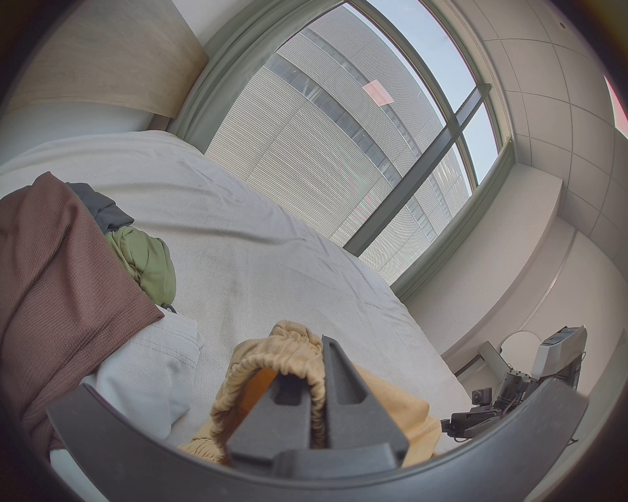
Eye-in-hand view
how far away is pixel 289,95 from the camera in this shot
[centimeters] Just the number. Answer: 81
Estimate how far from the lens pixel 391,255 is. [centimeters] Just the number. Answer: 163
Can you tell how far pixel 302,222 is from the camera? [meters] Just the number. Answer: 1.05
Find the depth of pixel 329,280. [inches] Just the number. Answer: 24
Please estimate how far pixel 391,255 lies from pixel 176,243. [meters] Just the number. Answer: 1.73
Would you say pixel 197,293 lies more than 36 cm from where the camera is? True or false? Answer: false
